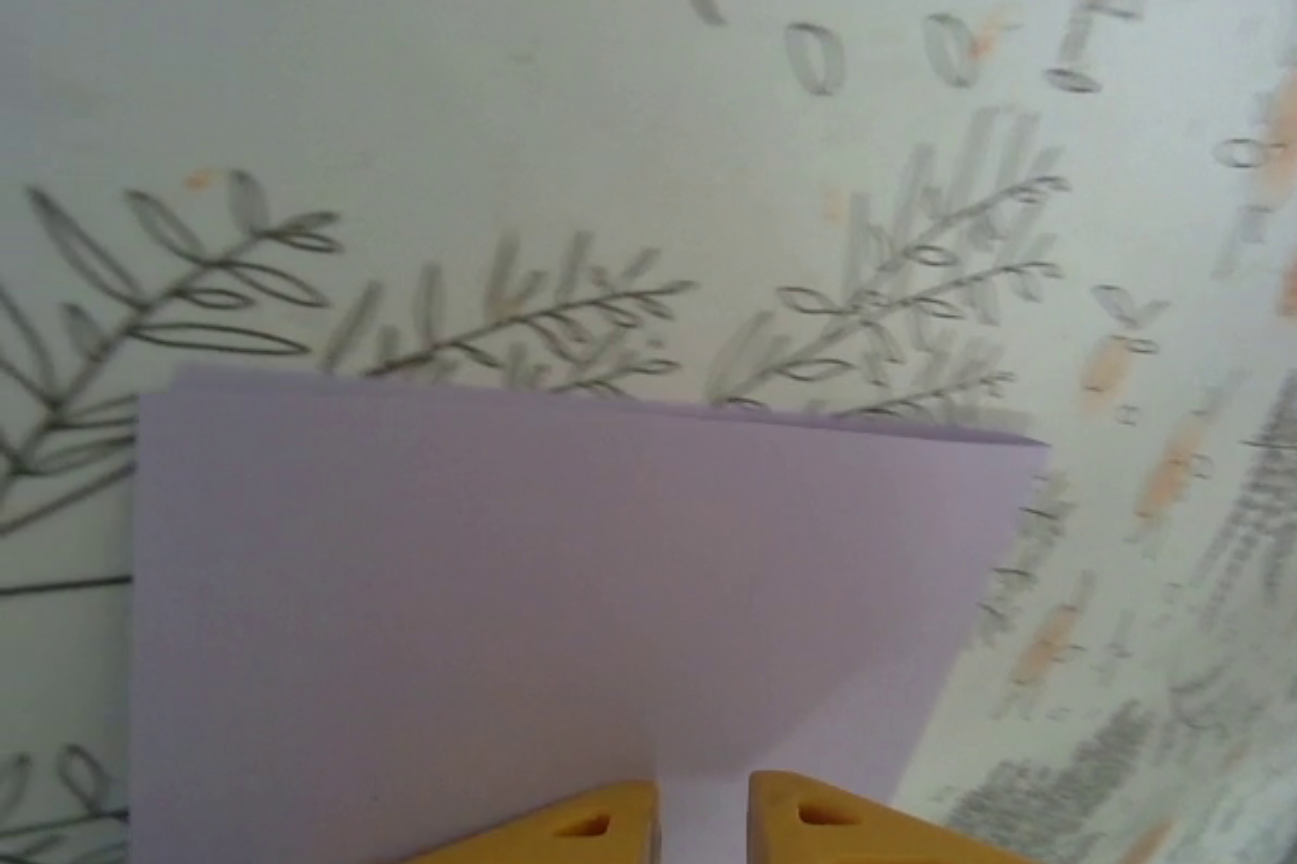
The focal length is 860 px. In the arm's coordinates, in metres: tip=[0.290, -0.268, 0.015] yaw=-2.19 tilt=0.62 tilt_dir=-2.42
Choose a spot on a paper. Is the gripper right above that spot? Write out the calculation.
Paper: pixel (438, 616)
Going straight down, the gripper lands at: (677, 785)
Gap right in the picture ≈ -0.021 m
Gap up in the picture ≈ 0.035 m
Picture right, in the arm's axes = (cos(yaw), sin(yaw)) = (cos(-2.19), sin(-2.19)) = (-0.580, -0.814)
Picture up, in the arm's axes = (-sin(yaw), cos(yaw)) = (0.814, -0.580)
Move = gap right × picture right + gap up × picture up = -0.021 × (-0.580, -0.814) + 0.035 × (0.814, -0.580) = (0.041, -0.003) m
Target = tip + move = (0.290, -0.268) + (0.041, -0.003) = (0.331, -0.271) m
Length of the move = √(0.041² + (-0.003)²) = 0.041 m
Lined up (within 0.02 m)? 0.041 ≥ 0.02, so no
